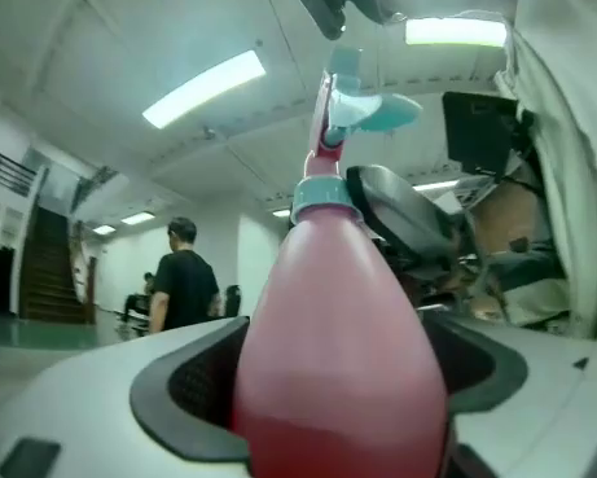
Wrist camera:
Please estimate how far the spot at [184, 306] lies from the spot at [185, 228]. I need it in cm. 50.2cm
For this photo, is the spot at [185, 228] or the spot at [288, 193] closer to the camera? The spot at [185, 228]
distance the spot at [288, 193] and the spot at [189, 315]
I need it in cm. 237.4cm
Range to the spot at [168, 266] (cm)? 104.4cm
Please determine how far apart the spot at [168, 266] and the spot at [192, 318] are. I need it in cm. 31.7cm
Camera distance of the spot at [192, 318] (cm)? 106.1cm
Estimate the camera's range to the spot at [189, 315]. I need it in cm. 105.7cm
Estimate the distance between the camera and the spot at [194, 314]. I need it in cm. 107.7cm
